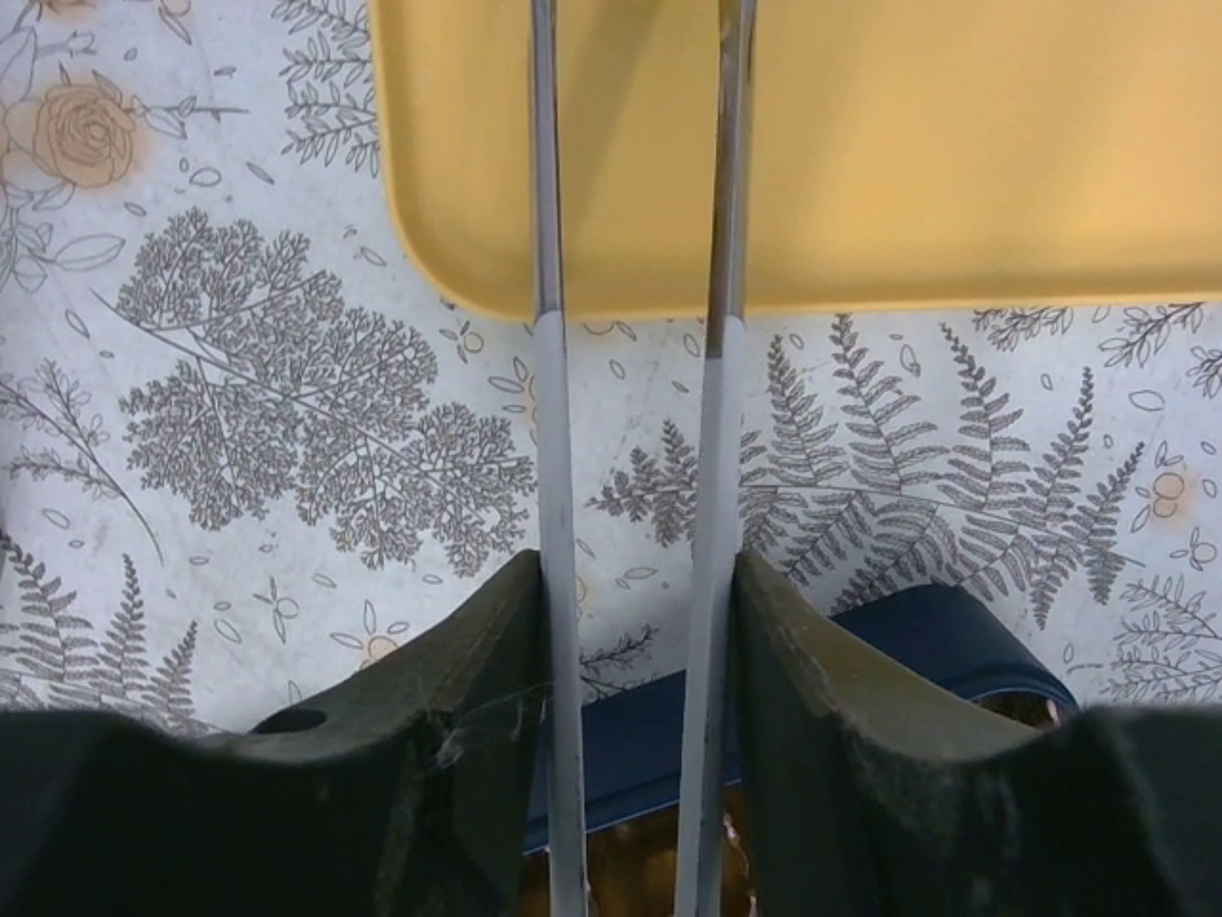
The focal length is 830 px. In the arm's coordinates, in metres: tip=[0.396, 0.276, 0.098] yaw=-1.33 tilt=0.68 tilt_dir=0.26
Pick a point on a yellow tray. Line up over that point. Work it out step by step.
Yellow tray: pixel (1024, 151)
Going straight down, the gripper lands at: (645, 470)
Offset right in the image ≈ 0.101 m
Offset up in the image ≈ 0.087 m
Image right, in the arm's axes = (cos(yaw), sin(yaw)) = (cos(-1.33), sin(-1.33)) = (0.238, -0.971)
Image up, in the arm's axes = (-sin(yaw), cos(yaw)) = (0.971, 0.238)
Move = offset right · image right + offset up · image up = 0.101 · (0.238, -0.971) + 0.087 · (0.971, 0.238) = (0.109, -0.077) m
Goal = tip + move = (0.396, 0.276) + (0.109, -0.077) = (0.505, 0.199) m
Length of the move = √(0.109² + (-0.077)²) = 0.133 m
Lined up to begin with (within 0.02 m)? 0.133 ≥ 0.02, so no
